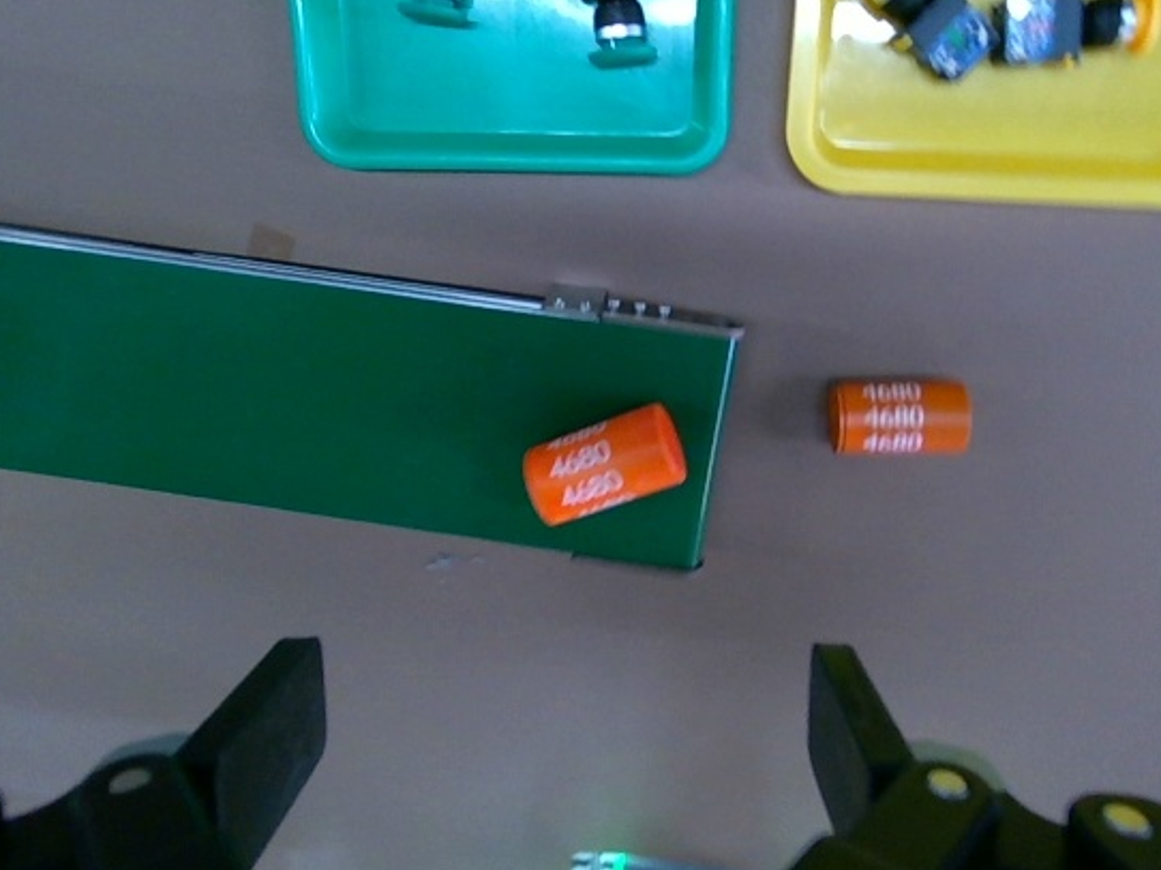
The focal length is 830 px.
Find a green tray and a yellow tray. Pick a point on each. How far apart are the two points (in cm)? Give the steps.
Green tray: at (519, 91), depth ≈ 49.8 cm
Yellow tray: at (1009, 136), depth ≈ 48.7 cm
Offset in the image plane ≈ 29.3 cm
Depth offset = 49.8 - 48.7 = 1.1 cm
Total distance = sqrt(offset in the image plane^2 + depth offset^2) = sqrt(29.3^2 + 1.1^2) = 29.3 cm
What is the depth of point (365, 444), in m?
0.500
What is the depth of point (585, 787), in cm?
65.7
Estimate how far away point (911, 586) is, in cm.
58.2
